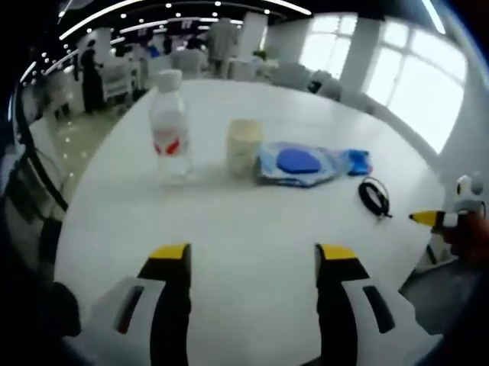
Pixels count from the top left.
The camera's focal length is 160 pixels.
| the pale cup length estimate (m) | 0.10 |
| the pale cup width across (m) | 0.05 |
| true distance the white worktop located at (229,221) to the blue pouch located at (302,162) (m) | 0.20 |
